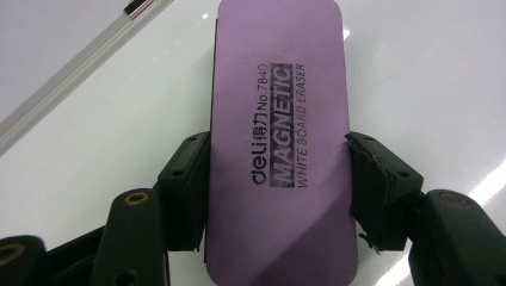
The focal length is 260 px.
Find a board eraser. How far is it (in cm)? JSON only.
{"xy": [282, 240], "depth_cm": 7.5}
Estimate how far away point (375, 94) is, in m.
0.12
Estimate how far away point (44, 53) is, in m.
0.17
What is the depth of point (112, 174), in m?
0.13
